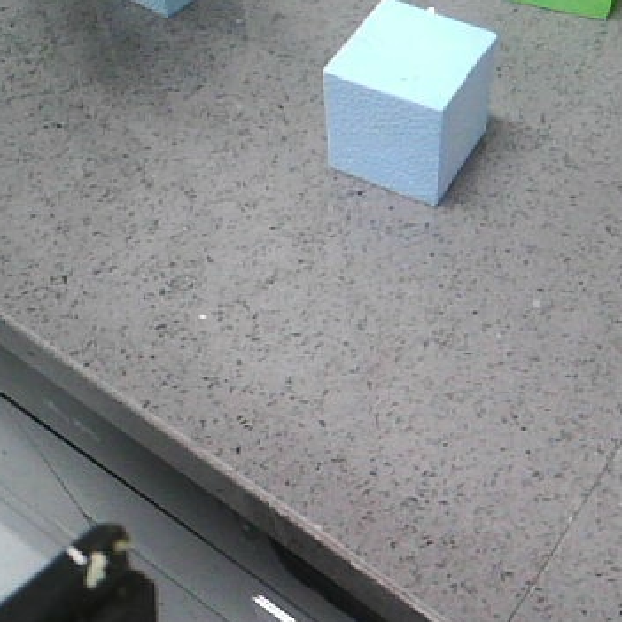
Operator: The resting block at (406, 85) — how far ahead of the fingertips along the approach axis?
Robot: 0.295 meters
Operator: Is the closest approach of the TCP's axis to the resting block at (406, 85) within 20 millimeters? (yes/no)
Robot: no
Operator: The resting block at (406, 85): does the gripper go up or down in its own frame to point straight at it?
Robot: up
